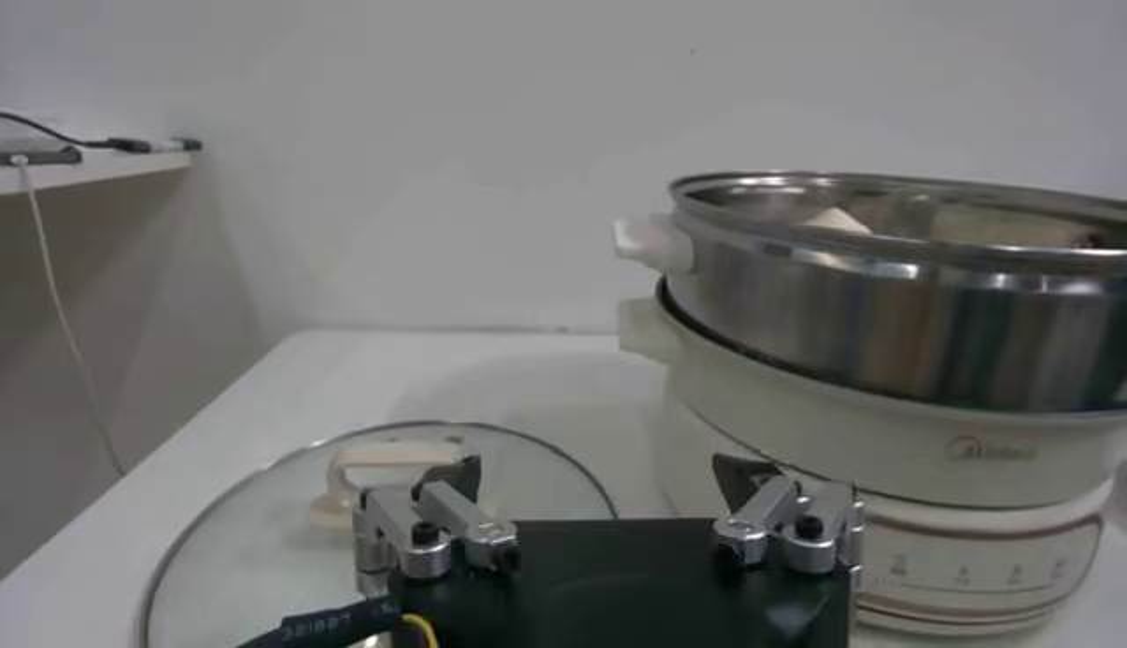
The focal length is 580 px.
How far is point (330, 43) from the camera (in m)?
0.61
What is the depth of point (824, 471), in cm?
30.2
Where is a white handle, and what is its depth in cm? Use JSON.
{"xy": [652, 242], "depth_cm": 34.9}
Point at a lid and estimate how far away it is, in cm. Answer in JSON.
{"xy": [256, 566], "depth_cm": 35.5}
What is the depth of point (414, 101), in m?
0.63
